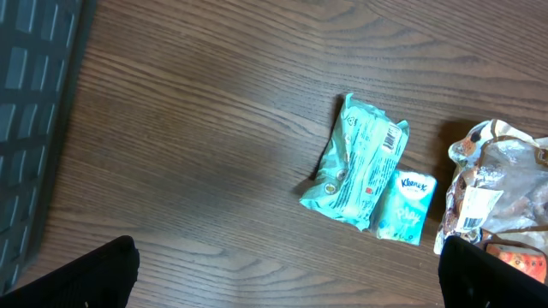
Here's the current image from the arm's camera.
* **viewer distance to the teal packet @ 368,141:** 273 mm
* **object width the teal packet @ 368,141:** 69 mm
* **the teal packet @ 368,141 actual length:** 120 mm
